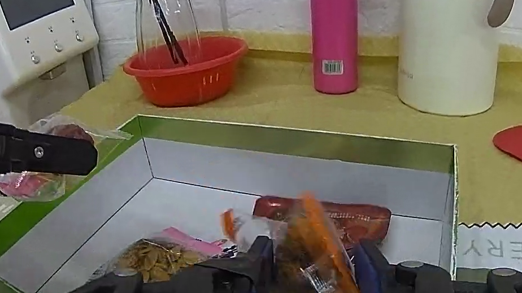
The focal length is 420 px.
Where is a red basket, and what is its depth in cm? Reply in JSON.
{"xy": [168, 84], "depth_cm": 53.1}
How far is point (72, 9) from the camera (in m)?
0.662
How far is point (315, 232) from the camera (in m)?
0.133
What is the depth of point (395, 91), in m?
0.575
